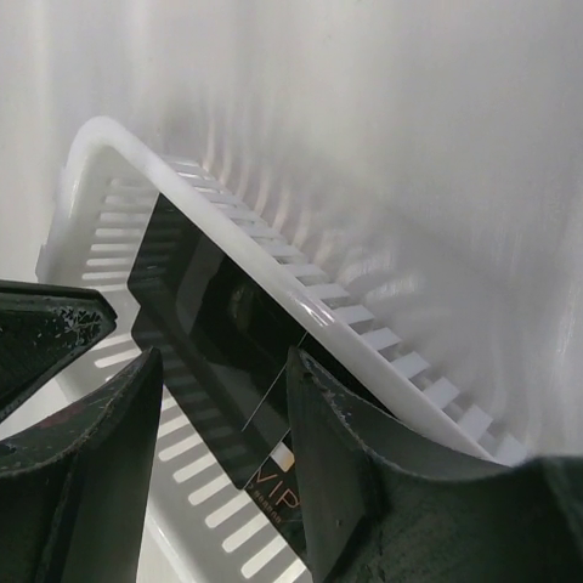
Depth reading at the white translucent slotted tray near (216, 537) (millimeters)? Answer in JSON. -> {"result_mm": 161}
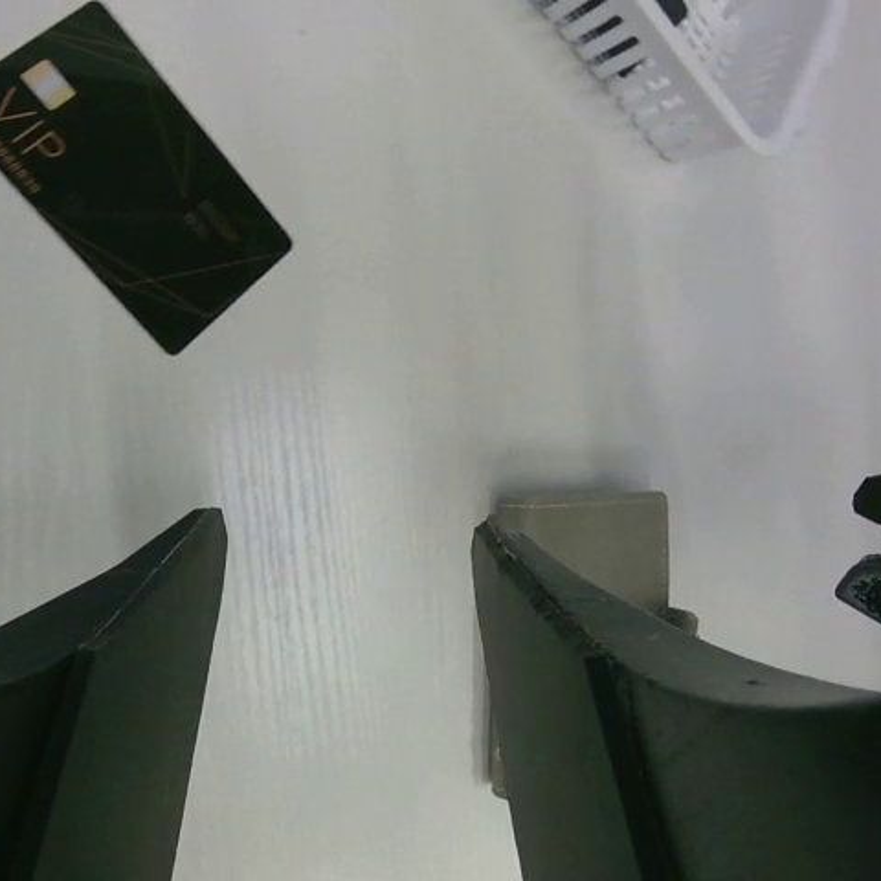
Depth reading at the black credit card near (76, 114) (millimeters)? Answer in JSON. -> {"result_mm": 191}
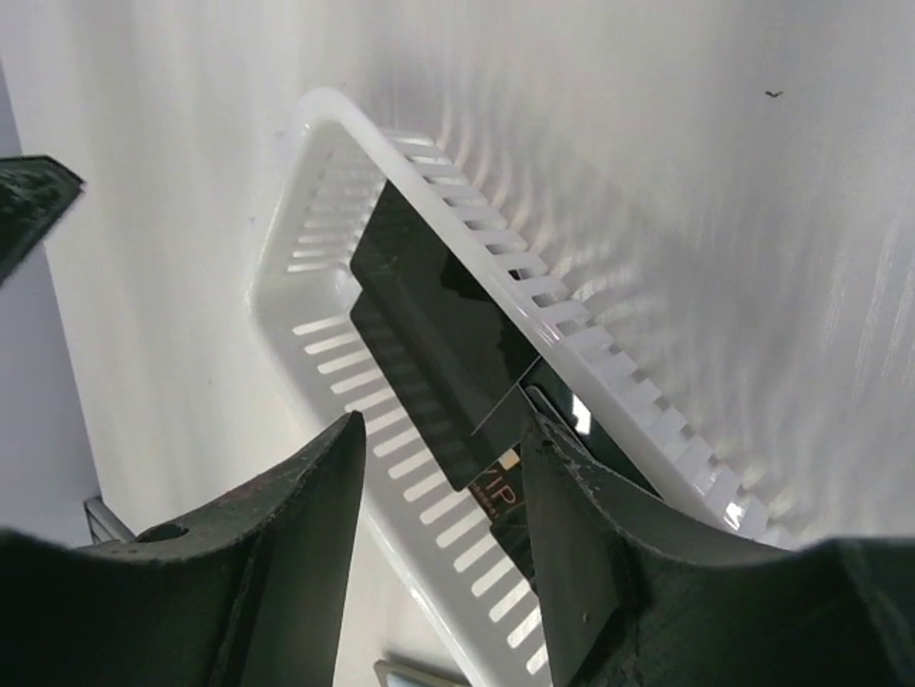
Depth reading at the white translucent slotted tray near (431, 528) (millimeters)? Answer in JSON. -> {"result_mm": 191}
